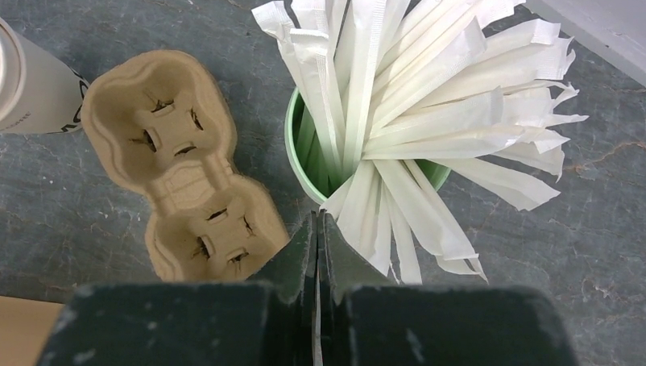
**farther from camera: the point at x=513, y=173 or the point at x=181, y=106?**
The point at x=181, y=106

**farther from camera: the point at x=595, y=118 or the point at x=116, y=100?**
The point at x=595, y=118

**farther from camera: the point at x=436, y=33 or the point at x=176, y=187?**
The point at x=176, y=187

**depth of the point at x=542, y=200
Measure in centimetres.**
14.7 cm

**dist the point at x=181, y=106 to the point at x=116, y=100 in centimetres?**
5.2 cm

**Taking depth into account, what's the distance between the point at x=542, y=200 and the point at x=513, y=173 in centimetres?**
1.7 cm

